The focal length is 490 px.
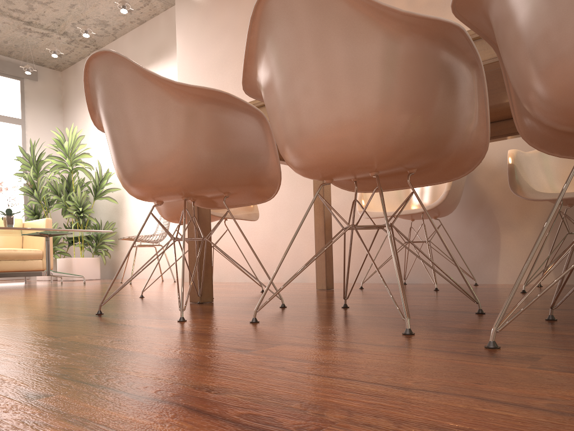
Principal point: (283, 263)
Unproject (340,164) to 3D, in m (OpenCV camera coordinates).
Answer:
(0.15, -0.26, 1.30)

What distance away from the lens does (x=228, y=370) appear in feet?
2.62

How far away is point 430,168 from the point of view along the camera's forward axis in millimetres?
1503

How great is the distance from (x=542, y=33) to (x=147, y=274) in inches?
246

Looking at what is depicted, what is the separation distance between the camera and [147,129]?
1590 mm

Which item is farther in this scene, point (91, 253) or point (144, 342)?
point (91, 253)

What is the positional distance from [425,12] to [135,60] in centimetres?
466

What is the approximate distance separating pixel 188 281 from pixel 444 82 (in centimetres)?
401

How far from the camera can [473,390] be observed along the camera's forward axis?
64 centimetres

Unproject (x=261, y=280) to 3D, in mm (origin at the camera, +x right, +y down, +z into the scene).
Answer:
(-191, 150, 4309)

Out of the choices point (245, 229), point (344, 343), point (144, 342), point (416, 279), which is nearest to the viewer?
point (344, 343)

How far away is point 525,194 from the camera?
2.27m

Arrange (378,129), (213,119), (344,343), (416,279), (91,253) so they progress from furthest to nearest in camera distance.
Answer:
(91,253) → (416,279) → (213,119) → (378,129) → (344,343)

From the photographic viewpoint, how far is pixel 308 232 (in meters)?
3.96

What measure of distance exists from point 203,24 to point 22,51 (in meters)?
4.15

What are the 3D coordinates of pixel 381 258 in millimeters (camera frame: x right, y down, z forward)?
(701, -33, 3536)

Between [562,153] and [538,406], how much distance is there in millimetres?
930

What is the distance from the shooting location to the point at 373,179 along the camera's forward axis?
5.41 feet

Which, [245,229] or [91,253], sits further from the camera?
[91,253]

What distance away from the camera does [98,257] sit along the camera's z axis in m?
6.86

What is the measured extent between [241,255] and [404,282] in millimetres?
1683

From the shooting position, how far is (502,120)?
2242mm

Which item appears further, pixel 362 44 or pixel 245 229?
pixel 245 229
